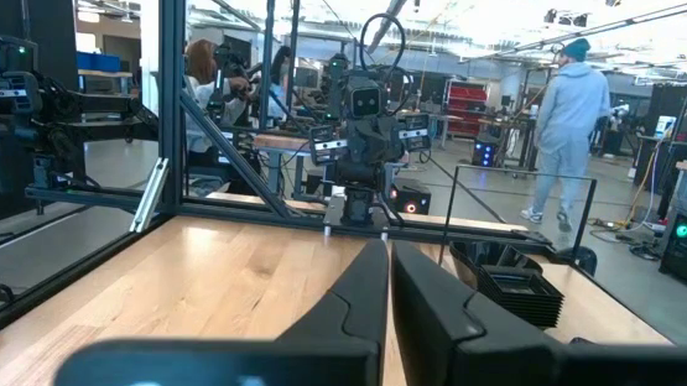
Q1. The spot at (521, 235) is it farther from camera than the spot at (441, 56)? Reply YES or NO.
A1. NO.

Q2. The spot at (489, 150) is it farther from camera than the spot at (212, 241)? Reply YES or NO.
A2. YES.

Q3. The spot at (0, 360) is it farther from camera than the spot at (553, 27)? Reply YES or NO.
A3. NO.

Q4. The spot at (519, 81) — depth (meters)? No need to be exact. Reply in plain English.
A4. As far as I can tell, the spot at (519, 81) is 3.8 meters from the camera.

Q5. how far the spot at (489, 150) from the spot at (441, 56)
In meters, please. No need to be exact. Reply in plain English.
A5. The segment joining the spot at (489, 150) and the spot at (441, 56) has a length of 1.0 meters.

Q6. How far is it from the spot at (212, 241) over to the spot at (519, 81) (meters)? No need to be exact. Reply in plain English.
A6. The spot at (519, 81) lies at a distance from the spot at (212, 241) of about 3.9 meters.

